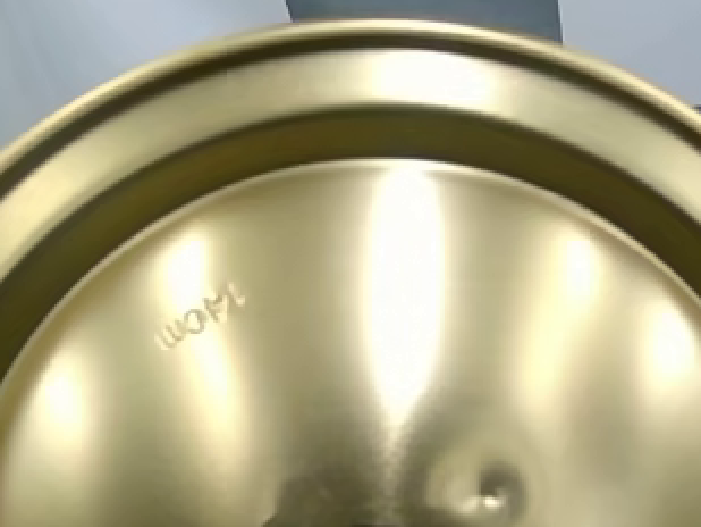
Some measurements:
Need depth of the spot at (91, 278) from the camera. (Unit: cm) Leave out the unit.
15.5
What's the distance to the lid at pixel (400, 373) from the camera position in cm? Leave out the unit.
14.4
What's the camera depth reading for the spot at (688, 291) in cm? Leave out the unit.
14.3
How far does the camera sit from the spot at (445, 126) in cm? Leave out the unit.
14.7
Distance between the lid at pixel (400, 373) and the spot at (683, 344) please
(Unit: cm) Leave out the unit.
4.8
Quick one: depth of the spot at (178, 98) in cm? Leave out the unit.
15.1
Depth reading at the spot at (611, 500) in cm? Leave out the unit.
13.8
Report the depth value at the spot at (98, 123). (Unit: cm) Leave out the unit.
15.1
